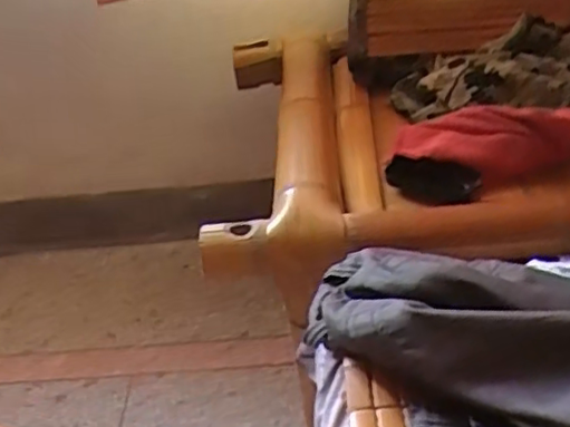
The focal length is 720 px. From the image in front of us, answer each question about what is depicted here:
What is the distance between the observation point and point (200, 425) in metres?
1.17

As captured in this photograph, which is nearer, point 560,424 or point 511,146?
point 560,424

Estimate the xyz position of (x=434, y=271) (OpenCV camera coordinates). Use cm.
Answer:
(12.3, 4.8, 59.4)

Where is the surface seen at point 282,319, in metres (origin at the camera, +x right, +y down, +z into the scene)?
(-0.004, 0.194, 1.318)

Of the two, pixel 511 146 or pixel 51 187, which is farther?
pixel 51 187

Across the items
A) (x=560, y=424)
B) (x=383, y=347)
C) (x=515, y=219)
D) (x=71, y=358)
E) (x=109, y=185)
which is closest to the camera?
(x=560, y=424)

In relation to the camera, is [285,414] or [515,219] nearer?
[515,219]

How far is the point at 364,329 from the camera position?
1.873 feet

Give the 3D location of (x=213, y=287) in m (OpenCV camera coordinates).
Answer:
(-0.136, 0.140, 1.367)

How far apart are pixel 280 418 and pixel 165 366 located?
0.25 meters

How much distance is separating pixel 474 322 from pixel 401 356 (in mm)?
60

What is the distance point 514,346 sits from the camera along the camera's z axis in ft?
1.74

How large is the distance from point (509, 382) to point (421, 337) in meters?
0.07

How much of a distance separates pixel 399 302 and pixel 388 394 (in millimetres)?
74

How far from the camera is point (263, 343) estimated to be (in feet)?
4.25

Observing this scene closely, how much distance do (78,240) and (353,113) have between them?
766 millimetres

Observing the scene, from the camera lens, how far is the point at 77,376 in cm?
125.4

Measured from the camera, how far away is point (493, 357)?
529mm

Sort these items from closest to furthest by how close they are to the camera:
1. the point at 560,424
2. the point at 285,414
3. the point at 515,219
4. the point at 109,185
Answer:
the point at 560,424 < the point at 515,219 < the point at 285,414 < the point at 109,185

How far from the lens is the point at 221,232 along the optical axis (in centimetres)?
80.6

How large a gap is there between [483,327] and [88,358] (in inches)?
36.69

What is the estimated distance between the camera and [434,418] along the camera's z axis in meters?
0.54

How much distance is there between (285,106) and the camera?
1.04m
